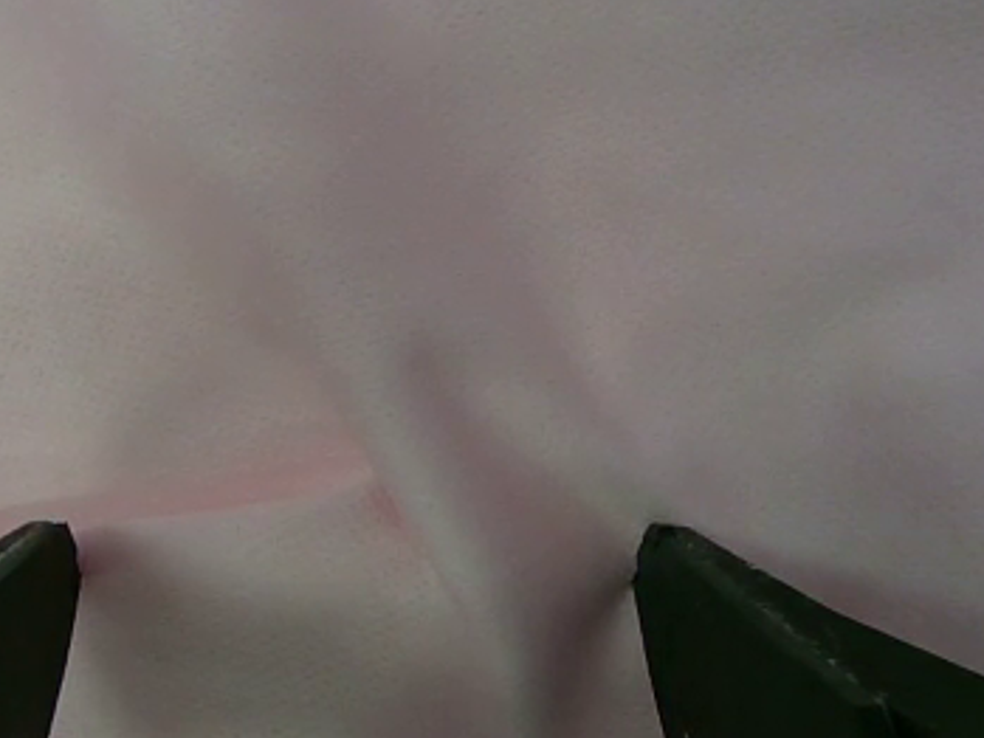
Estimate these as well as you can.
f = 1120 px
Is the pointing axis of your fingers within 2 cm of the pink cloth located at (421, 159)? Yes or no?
no

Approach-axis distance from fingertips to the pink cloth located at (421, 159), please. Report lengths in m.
0.042 m

